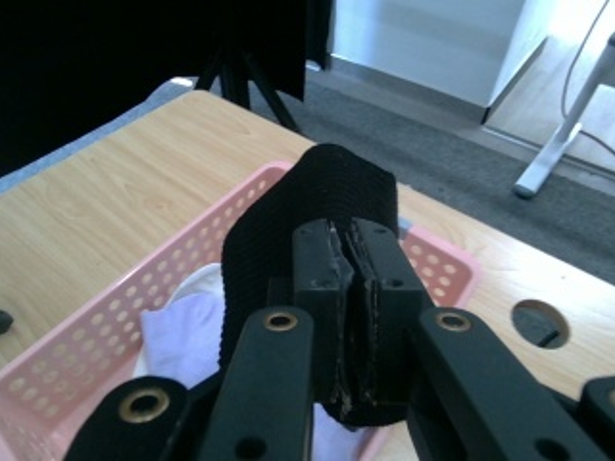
What depth does the camera see the spot at 210,306 at? (Unit: mm) 356
Depth of the spot at 14,408 from the viewer? (Unit: mm) 269
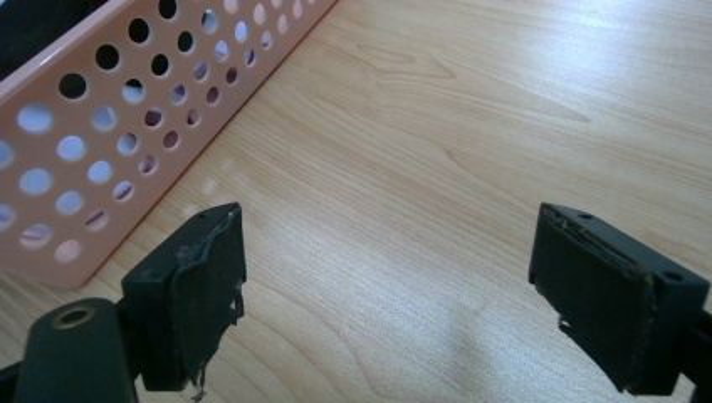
What depth does the camera see the spot at 185,76 at? (Unit: mm) 157
Depth of the spot at 141,200 from the viewer? (Unit: mm) 166
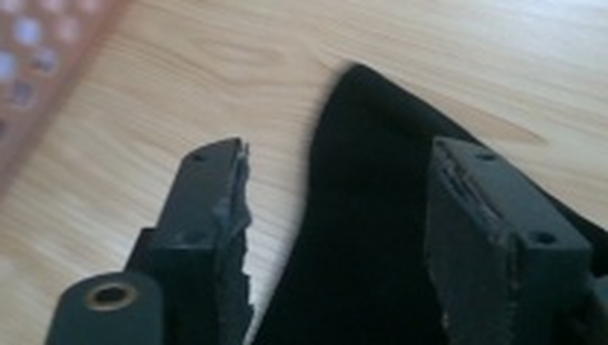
What depth does the camera see the spot at 480,121 at? (Unit: mm) 223
Depth of the spot at 19,238 from the viewer? (Unit: mm) 207
